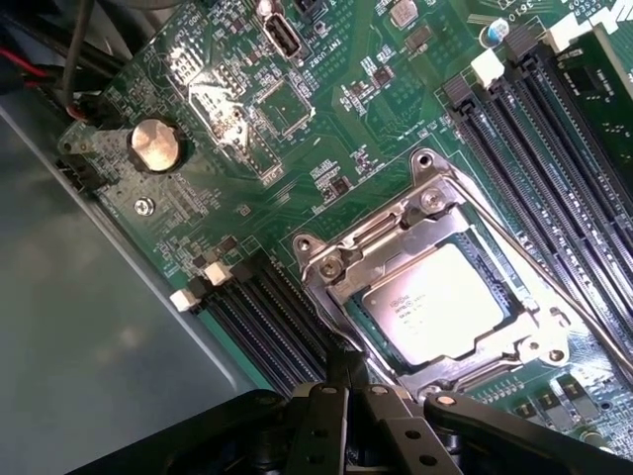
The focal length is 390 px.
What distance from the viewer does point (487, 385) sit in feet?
0.54

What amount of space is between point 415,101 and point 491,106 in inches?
0.96

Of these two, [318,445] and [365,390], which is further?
[365,390]

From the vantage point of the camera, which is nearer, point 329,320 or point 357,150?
point 357,150

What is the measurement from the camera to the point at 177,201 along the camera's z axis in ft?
0.53

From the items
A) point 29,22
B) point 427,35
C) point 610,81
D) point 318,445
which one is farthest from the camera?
point 29,22

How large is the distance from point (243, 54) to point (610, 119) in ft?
0.39

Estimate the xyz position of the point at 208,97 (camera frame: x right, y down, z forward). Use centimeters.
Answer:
(-4.1, -5.5, 14.7)

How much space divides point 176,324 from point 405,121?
0.12 metres

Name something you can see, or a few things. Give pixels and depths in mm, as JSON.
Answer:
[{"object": "metal-framed socket", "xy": [341, 259], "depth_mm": 152}, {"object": "cpu", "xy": [435, 300], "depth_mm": 148}, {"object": "green motherboard", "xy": [248, 110], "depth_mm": 145}]

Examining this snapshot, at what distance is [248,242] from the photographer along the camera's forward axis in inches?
6.39

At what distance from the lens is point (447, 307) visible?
148 mm

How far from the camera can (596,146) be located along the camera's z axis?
12.5 cm

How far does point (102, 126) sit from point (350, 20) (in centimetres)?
9.8

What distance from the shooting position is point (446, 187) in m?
0.14

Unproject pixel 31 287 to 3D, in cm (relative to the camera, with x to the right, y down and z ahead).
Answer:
(-11.7, 1.9, 15.9)

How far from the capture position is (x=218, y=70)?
14.3cm

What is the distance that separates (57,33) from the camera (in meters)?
0.15
